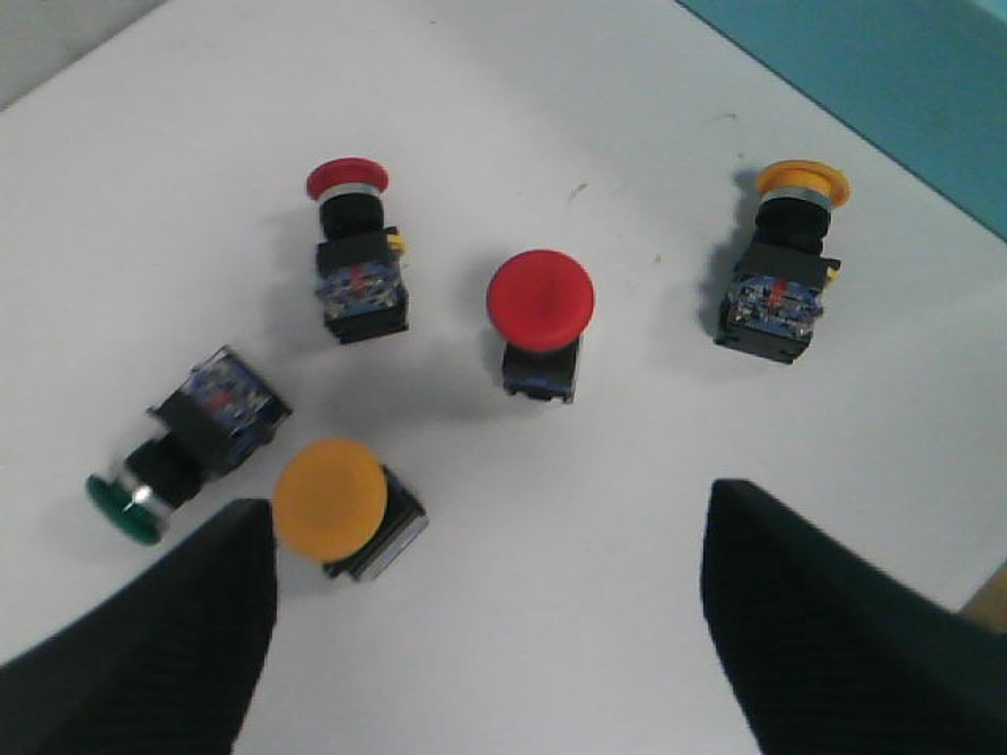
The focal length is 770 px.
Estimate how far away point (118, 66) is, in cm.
42.0
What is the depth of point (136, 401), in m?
0.349
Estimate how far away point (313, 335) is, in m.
0.353
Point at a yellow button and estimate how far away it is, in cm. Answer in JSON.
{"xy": [331, 499], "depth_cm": 25.1}
